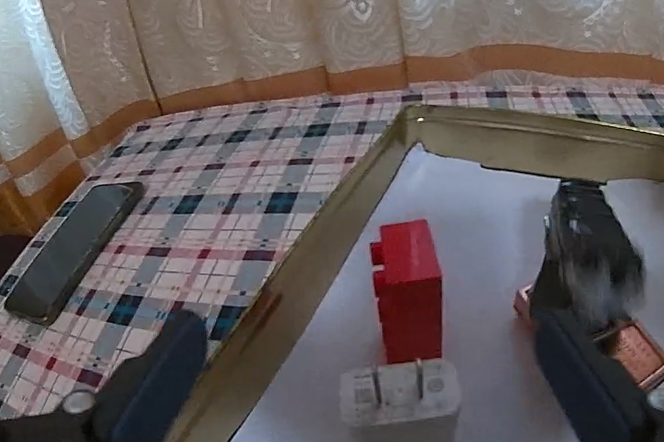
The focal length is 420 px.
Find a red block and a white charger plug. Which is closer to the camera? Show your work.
Red block: at (409, 277), depth ~ 13.5 cm
White charger plug: at (402, 411), depth ~ 11.1 cm
Comparison: 11.1 < 13.5
Answer: white charger plug
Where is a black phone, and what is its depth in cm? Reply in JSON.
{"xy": [43, 289], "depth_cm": 23.7}
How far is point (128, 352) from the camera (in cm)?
19.9
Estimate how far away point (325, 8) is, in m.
0.385
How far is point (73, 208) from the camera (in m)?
0.335
